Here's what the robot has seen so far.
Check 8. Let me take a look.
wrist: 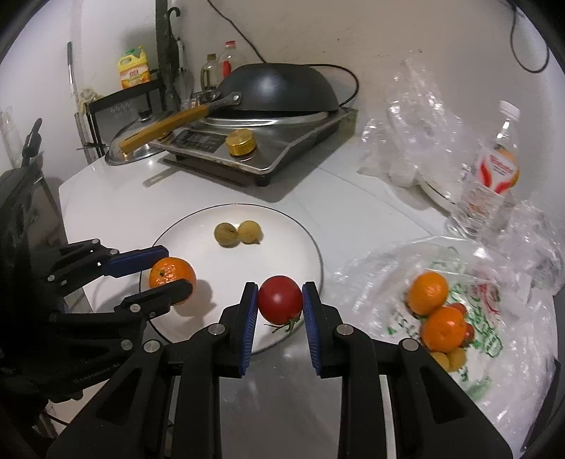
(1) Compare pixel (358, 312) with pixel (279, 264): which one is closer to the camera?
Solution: pixel (358, 312)
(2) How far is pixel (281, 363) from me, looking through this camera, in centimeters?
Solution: 15.7
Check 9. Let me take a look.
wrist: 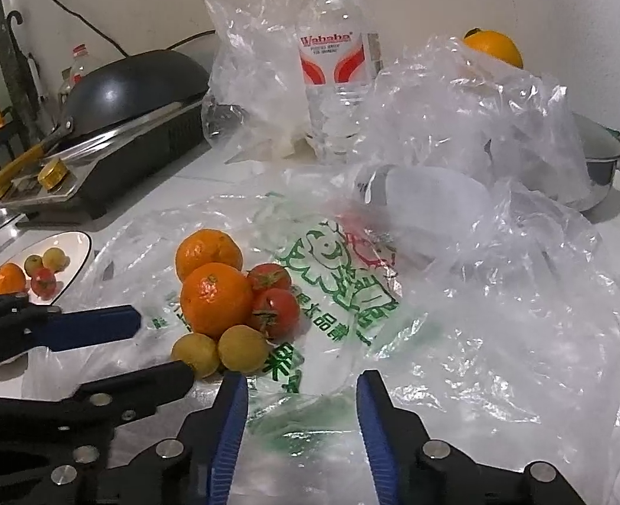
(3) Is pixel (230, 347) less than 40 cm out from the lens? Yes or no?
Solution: yes
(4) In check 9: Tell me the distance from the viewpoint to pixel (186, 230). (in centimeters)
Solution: 26.2
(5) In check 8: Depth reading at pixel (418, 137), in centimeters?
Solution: 23.7
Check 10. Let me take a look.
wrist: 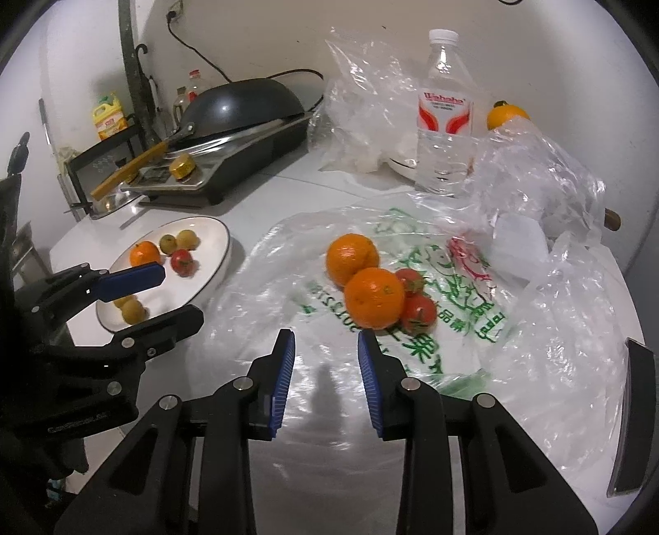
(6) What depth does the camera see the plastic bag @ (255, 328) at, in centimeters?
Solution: 18.4
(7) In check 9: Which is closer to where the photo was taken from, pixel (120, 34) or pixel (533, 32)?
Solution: pixel (533, 32)
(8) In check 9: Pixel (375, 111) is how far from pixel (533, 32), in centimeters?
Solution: 42.7
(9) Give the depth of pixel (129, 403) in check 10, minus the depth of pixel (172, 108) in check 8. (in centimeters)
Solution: -76.5
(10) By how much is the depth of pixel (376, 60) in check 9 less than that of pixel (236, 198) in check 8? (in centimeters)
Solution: 6.8
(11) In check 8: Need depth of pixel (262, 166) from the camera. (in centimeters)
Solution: 26.4
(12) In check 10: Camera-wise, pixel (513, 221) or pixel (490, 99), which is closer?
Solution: pixel (513, 221)
